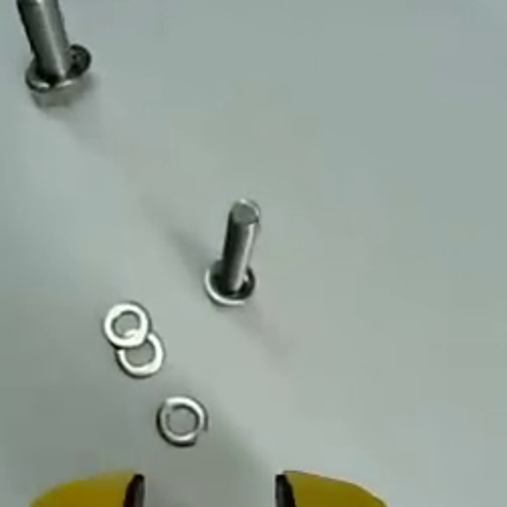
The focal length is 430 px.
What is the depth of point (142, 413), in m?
0.156
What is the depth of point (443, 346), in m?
0.164
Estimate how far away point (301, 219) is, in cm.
18.3
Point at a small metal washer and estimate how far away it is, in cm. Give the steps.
Pixel: (182, 439)
Opposite edges: (156, 421), (207, 421)
Size in the image = 207 − 156 = 51 px
True size ≈ 1.9 cm
Depth = focal length × true size / size in the image = 430 × 1.9 / 51 = 16.0 cm
